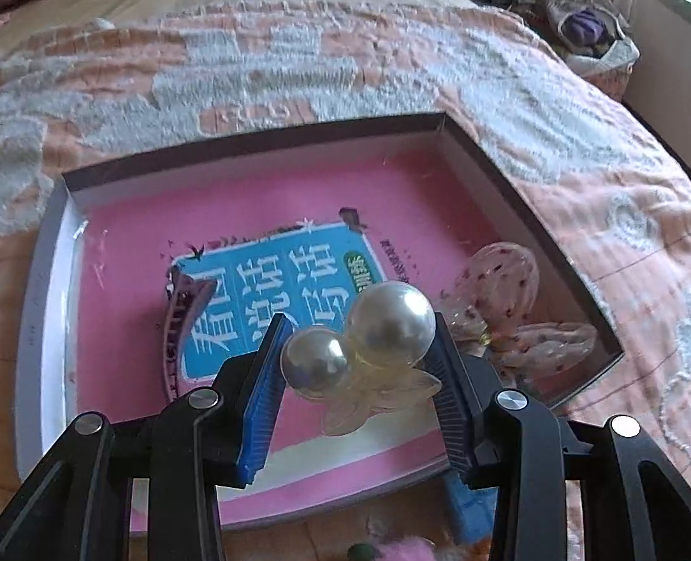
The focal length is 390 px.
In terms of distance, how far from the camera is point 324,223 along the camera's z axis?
0.25 meters

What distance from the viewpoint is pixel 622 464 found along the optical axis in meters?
0.05

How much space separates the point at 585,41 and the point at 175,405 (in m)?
1.56

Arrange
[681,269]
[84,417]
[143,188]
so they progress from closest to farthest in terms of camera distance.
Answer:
[84,417], [143,188], [681,269]

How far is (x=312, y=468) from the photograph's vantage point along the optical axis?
17.1 centimetres

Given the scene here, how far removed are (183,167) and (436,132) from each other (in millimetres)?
197

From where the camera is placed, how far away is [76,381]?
17.8 centimetres

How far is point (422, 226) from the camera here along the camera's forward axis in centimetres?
26.2

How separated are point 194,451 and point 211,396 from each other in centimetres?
1.7

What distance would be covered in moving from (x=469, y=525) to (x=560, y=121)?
0.42 m

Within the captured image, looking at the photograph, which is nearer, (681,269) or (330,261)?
(330,261)

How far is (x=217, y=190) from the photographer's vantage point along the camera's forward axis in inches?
10.28

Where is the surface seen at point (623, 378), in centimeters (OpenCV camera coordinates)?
(18.2, 7.2, 20.8)

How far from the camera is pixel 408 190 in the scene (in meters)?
0.28

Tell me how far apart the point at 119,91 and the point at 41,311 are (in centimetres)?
27.2

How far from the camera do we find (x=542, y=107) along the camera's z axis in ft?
1.28

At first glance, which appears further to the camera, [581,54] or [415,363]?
[581,54]

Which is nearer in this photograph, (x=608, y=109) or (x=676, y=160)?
(x=608, y=109)

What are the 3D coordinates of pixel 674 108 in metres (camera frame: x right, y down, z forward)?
(1.374, -0.661, 1.082)

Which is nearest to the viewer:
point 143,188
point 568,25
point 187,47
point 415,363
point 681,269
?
point 415,363

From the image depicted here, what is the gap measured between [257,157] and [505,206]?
17.8 centimetres

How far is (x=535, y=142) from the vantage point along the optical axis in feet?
1.13

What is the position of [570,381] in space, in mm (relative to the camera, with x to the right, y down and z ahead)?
(117, 56, 177)
